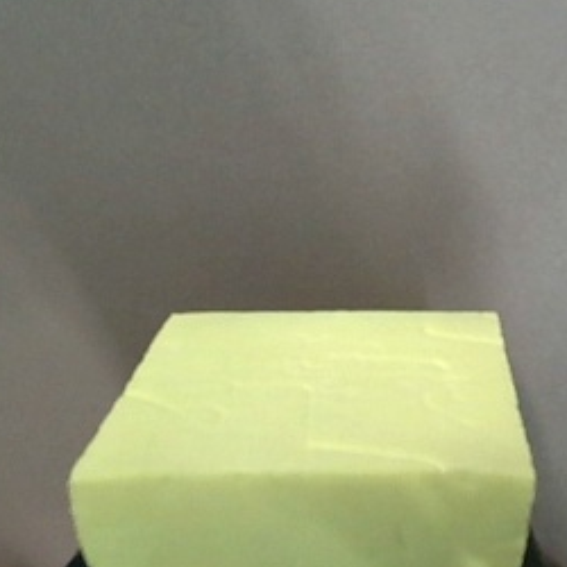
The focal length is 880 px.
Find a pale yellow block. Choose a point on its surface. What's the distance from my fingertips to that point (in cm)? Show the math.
Where the fingertips would meet: pixel (321, 562), depth ≈ 16.4 cm
Pale yellow block: pixel (302, 491), depth ≈ 11.4 cm
Forward = object depth − fingertip depth = 11.4 − 16.4 = -5.0 cm
Right of the fingertips ≈ 0.1 cm
Down from the fingertips ≈ -2.8 cm
Total distance = √(forward² + right² + down²) = √((-5.0)² + 0.1² + (-2.8)²) = 5.7 cm
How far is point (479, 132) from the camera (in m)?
0.205
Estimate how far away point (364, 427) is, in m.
0.125
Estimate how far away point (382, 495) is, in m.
0.113
